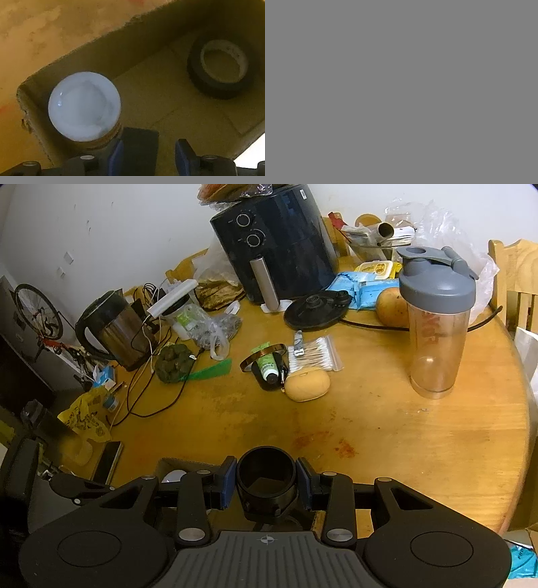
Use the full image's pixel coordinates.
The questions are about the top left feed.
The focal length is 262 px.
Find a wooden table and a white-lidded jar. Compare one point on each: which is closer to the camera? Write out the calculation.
Wooden table: pixel (19, 35), depth: about 28.8 cm
White-lidded jar: pixel (84, 110), depth: about 18.6 cm
Comparison: 18.6 < 28.8
Closer: white-lidded jar
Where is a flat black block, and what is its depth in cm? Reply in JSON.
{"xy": [135, 169], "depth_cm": 21.4}
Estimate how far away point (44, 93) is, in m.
0.196
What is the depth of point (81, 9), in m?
0.310
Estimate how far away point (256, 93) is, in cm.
27.2
